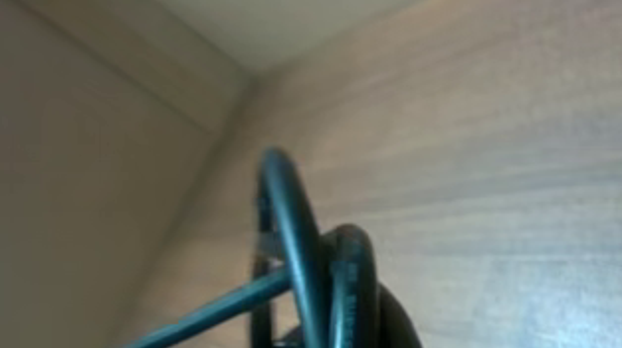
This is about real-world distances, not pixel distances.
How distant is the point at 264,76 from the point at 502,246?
2.053 ft

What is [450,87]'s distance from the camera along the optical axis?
51.2 centimetres

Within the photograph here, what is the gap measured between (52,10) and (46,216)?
0.853 ft

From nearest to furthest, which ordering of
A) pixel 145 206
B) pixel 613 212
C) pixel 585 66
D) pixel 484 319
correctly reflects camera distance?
pixel 613 212
pixel 484 319
pixel 585 66
pixel 145 206

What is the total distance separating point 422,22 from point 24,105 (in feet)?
1.677

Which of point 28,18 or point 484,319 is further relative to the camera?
point 28,18

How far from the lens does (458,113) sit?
0.481m

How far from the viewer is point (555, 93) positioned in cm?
40.4

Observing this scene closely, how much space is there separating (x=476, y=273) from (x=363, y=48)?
1.270ft

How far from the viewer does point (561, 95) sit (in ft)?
1.303

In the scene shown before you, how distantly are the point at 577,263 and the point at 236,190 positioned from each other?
51.3 centimetres

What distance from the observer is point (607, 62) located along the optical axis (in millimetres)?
381

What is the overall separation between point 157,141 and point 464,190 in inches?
22.63

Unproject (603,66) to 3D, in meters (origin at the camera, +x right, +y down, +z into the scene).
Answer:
(0.177, -0.065, 0.382)

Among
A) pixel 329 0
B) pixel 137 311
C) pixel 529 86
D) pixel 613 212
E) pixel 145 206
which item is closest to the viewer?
pixel 613 212

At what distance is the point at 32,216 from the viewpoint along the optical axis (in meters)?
0.826

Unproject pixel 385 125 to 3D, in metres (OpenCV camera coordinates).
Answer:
(0.066, -0.041, 0.565)

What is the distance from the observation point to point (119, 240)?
0.873m

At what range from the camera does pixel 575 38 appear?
1.371 ft

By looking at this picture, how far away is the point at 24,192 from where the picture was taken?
82.5 centimetres

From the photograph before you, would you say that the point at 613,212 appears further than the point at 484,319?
No

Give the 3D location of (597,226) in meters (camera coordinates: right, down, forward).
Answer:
(0.147, 0.027, 0.318)

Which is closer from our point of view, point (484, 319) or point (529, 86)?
point (484, 319)
